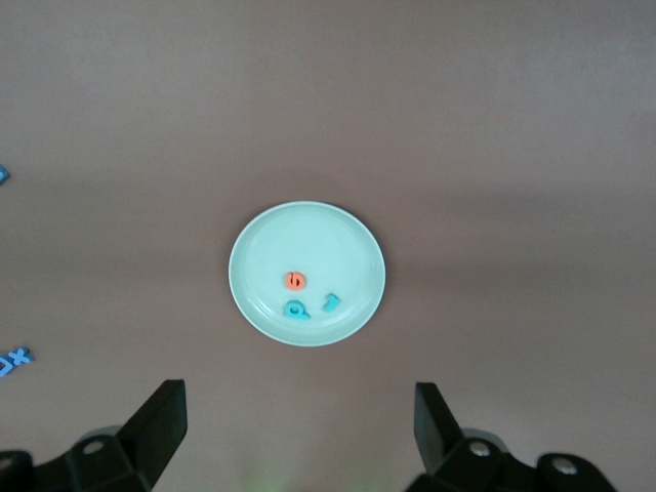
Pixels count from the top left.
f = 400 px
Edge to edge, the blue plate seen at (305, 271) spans 19.8 cm.
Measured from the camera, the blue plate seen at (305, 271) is 52.3 cm away.
